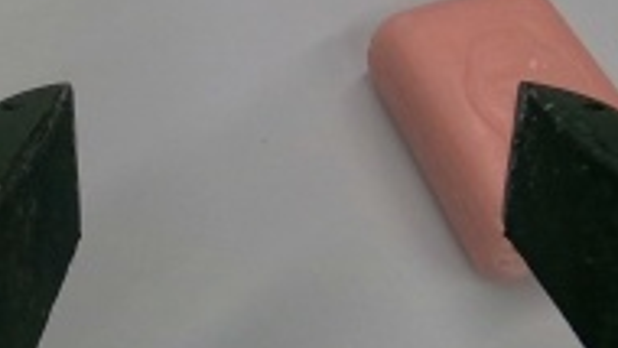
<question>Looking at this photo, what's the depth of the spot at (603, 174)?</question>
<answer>3.4 in.</answer>
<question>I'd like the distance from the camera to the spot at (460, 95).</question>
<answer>7.4 in.</answer>
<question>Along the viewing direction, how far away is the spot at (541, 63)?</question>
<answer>7.7 in.</answer>
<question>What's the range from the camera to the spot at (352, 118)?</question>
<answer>8.4 in.</answer>
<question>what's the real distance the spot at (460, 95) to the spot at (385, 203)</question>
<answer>1.4 in.</answer>
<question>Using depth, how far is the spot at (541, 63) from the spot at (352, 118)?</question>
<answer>2.1 in.</answer>
